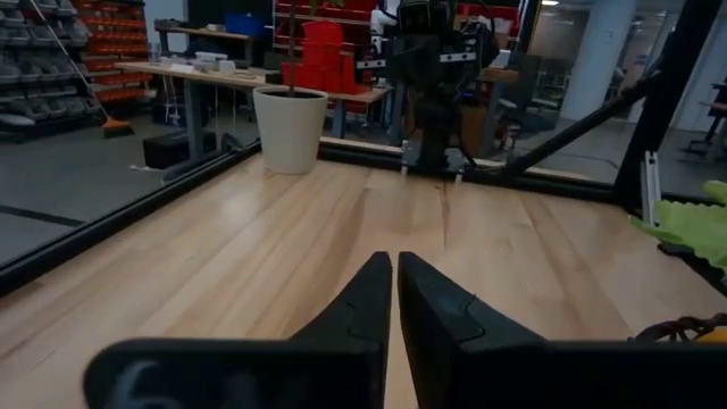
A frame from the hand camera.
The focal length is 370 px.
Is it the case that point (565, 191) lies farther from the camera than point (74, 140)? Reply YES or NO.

NO.

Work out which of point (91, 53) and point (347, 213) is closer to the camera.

Point (347, 213).

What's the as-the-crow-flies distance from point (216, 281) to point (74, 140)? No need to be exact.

Roughly 399 cm.

